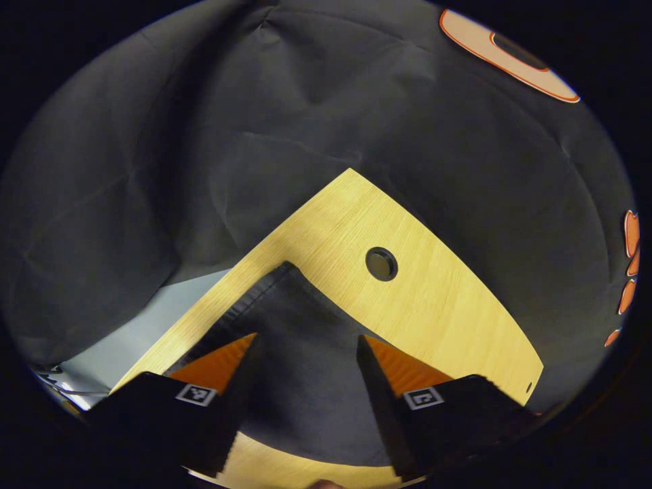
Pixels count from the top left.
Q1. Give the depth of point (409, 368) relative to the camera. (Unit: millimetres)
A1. The depth is 91 millimetres.

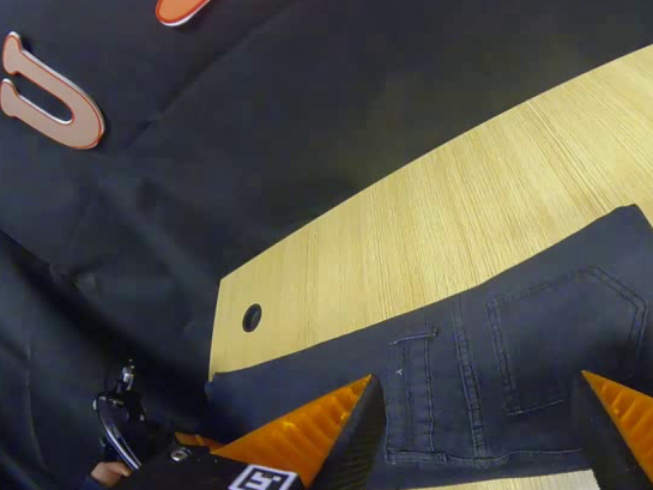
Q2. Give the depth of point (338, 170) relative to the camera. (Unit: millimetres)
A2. The depth is 563 millimetres.

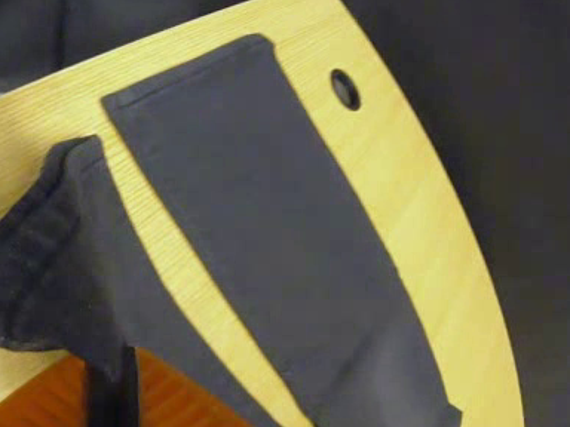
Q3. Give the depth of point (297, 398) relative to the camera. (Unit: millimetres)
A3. The depth is 353 millimetres.

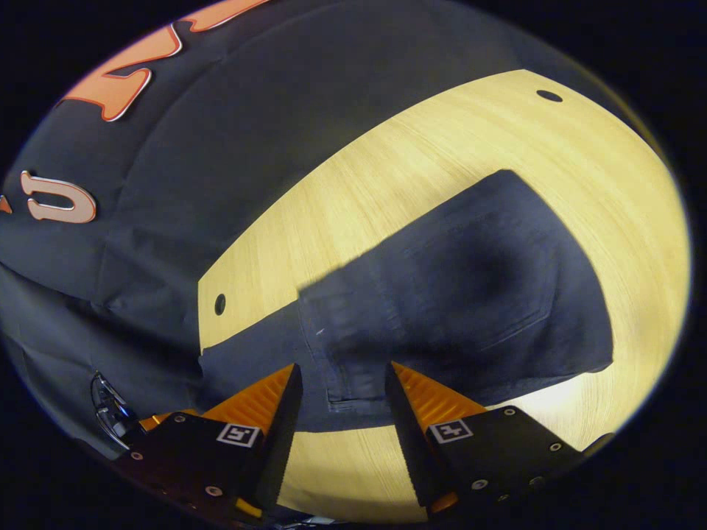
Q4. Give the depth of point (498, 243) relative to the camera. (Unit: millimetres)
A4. The depth is 209 millimetres.

